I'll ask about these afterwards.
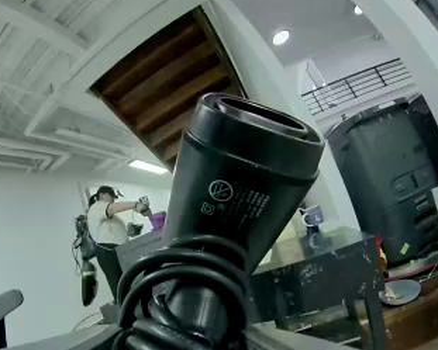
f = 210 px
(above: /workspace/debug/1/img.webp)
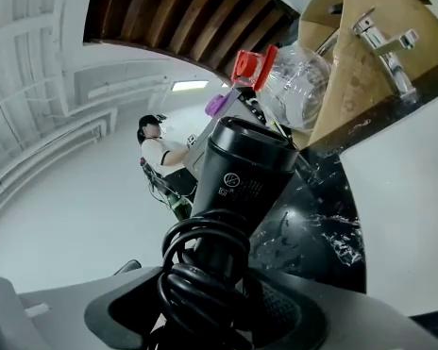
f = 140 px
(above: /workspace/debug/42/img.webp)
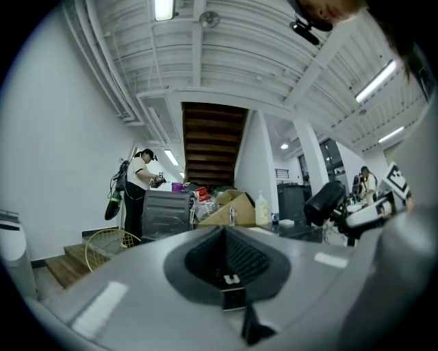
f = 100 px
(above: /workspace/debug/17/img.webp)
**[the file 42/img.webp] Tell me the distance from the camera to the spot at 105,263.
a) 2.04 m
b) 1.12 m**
b)

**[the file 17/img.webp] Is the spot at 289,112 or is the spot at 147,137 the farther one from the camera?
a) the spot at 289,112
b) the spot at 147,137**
b)

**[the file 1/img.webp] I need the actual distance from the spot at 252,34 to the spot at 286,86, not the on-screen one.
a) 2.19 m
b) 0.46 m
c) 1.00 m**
b)

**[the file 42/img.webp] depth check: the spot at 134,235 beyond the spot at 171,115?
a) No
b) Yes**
a)

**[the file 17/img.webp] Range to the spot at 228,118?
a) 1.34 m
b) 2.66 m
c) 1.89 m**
c)

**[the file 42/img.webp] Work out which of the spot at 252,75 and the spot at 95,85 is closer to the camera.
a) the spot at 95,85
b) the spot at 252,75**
b)

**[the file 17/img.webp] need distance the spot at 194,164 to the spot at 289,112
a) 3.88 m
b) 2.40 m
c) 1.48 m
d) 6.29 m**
b)

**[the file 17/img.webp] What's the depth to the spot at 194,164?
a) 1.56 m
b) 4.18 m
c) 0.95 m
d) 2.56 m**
d)

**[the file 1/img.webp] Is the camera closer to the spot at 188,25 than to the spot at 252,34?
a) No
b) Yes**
a)

